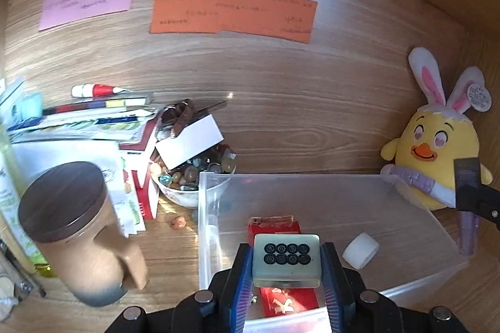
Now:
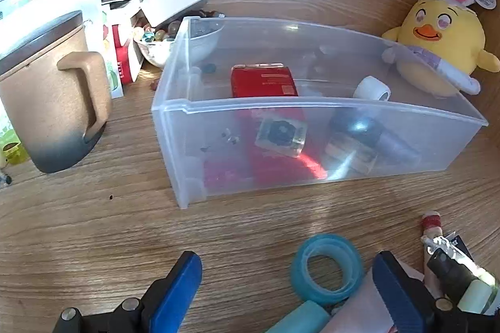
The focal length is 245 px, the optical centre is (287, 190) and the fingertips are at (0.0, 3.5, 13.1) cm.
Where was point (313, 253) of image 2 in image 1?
out of view
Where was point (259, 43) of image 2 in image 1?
[270, 195]
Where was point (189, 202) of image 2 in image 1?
out of view
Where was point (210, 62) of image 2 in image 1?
[224, 199]
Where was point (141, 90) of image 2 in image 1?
[162, 226]
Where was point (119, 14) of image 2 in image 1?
[136, 160]
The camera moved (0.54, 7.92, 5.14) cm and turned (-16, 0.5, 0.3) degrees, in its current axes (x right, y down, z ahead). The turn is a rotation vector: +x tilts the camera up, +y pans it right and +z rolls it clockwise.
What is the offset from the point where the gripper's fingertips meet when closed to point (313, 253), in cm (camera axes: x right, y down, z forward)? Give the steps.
Match in image 1: out of view, so can't triangulate
Depth ≈ 13.3 cm
Right of the camera ≈ 1.4 cm
Down from the camera ≈ 3.6 cm
Offset = (right, down, depth) − fingertips = (1.4, 3.6, 13.3) − (0.0, 3.5, 13.1) = (1.4, 0.1, 0.2) cm
Between the fingers? yes
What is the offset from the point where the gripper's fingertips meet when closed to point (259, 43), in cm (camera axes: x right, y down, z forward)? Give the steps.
Match in image 1: (270, 195)
Lens distortion: too large to triangulate
Depth ≈ 21.5 cm
Right of the camera ≈ -2.9 cm
Down from the camera ≈ -14.9 cm
Offset = (right, down, depth) − fingertips = (-2.9, -14.9, 21.5) − (0.0, 3.5, 13.1) = (-2.9, -18.4, 8.4) cm
Between the fingers? no
